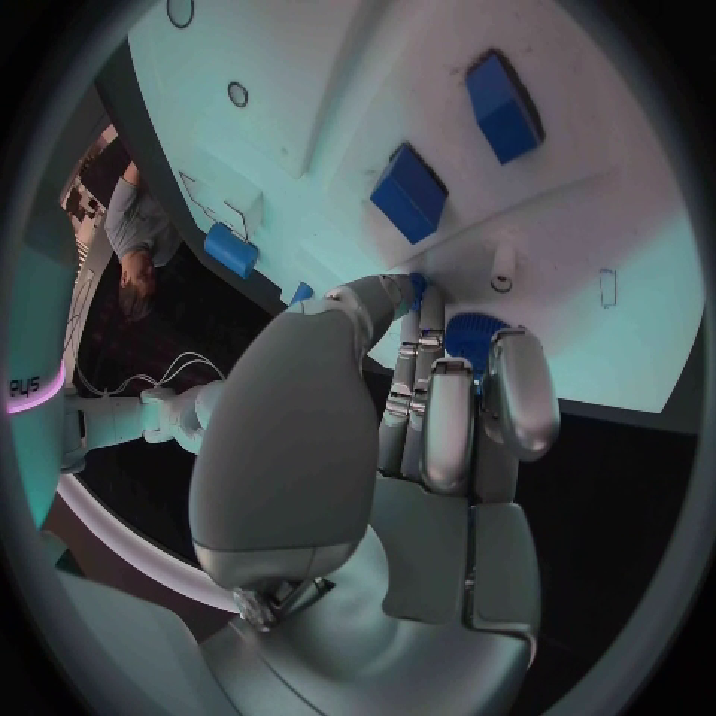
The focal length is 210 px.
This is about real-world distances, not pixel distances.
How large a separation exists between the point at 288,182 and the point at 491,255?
0.386 ft

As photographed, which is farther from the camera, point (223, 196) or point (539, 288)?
point (223, 196)

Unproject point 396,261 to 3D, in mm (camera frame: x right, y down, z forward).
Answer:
(21, -47, 117)

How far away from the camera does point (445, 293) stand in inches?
4.85

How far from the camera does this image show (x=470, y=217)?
6.4cm

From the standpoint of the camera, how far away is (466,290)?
10.9 cm

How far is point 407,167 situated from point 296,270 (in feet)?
0.523

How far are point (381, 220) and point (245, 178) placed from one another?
0.106 metres

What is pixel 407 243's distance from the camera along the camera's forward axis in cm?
9.7

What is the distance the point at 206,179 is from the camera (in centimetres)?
9.8

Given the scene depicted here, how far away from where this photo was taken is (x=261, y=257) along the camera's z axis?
0.230 metres

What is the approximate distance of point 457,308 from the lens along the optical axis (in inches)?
5.09

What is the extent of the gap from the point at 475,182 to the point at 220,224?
0.807 feet

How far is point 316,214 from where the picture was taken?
0.388ft

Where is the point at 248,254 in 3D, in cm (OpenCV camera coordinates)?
(-12.7, -9.5, 19.8)

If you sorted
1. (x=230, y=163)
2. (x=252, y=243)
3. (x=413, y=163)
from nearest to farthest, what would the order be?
1. (x=413, y=163)
2. (x=230, y=163)
3. (x=252, y=243)

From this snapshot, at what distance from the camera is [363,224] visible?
10.1 cm

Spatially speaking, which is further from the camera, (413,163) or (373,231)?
(373,231)

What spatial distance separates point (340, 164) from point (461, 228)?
0.180ft

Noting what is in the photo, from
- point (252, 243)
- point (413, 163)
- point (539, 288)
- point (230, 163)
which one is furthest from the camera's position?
point (252, 243)

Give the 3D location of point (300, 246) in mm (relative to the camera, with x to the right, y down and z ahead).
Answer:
(-53, -79, 164)

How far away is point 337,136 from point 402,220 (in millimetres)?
45

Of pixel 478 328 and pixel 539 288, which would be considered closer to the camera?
pixel 539 288
